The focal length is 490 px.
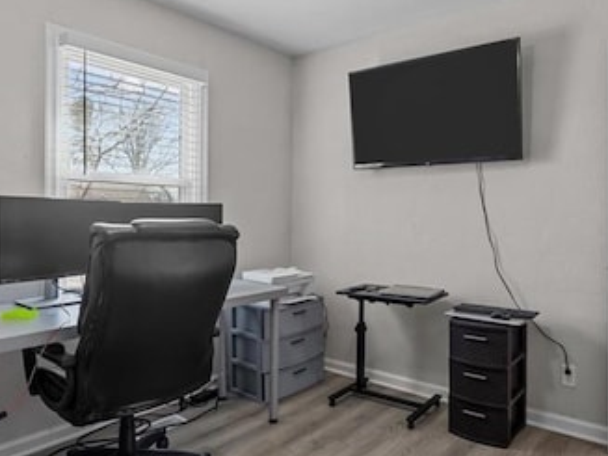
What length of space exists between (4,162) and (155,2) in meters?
1.28

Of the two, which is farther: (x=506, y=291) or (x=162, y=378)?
(x=506, y=291)

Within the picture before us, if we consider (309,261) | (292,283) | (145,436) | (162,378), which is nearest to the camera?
(162,378)

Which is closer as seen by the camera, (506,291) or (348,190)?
(506,291)

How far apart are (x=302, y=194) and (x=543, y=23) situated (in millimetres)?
2076

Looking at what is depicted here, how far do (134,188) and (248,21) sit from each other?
131 centimetres

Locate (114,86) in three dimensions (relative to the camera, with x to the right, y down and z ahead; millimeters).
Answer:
(-1056, -809, 2887)

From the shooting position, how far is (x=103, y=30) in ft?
9.17

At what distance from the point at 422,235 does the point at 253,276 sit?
1138mm

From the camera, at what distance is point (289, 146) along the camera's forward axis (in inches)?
154

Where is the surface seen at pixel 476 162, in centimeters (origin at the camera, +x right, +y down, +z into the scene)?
(106, -40, 284)

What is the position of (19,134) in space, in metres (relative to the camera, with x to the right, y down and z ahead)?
(-1.36, -0.46, 2.53)

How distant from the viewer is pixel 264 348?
310 centimetres

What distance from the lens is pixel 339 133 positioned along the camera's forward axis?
361 cm

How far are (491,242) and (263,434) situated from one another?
1.69m

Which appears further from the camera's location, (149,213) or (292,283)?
(292,283)

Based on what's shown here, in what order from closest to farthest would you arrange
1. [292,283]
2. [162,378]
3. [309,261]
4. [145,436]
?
1. [162,378]
2. [145,436]
3. [292,283]
4. [309,261]

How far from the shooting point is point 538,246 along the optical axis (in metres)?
2.64

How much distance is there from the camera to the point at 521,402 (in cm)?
262

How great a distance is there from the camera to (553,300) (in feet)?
8.49

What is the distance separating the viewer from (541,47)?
259 cm

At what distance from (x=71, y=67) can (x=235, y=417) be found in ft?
6.99

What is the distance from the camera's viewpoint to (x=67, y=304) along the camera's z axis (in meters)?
2.44
